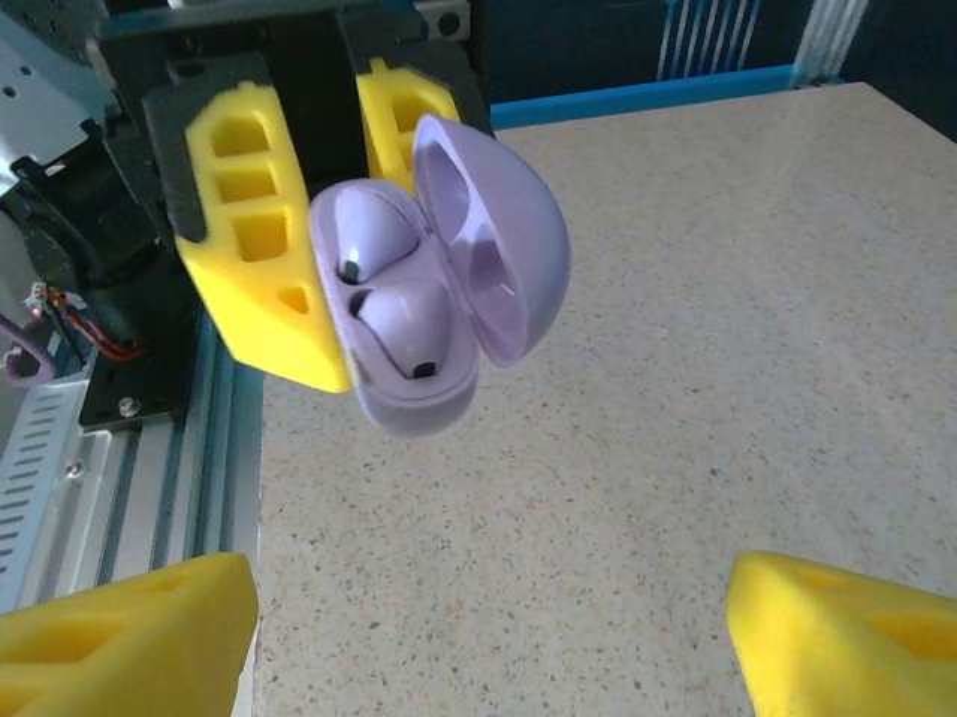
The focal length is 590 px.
Operator: Which of the lavender case located at 486,223 or the tiny pale earbud located at 407,314 would throw a shadow covering more area if both stood equally far from a single light?
Robot: The lavender case.
Operator: If the lavender case located at 486,223 were laid flat and centered on top of the tiny pale earbud located at 407,314, would it overhang the edges?
Robot: Yes.
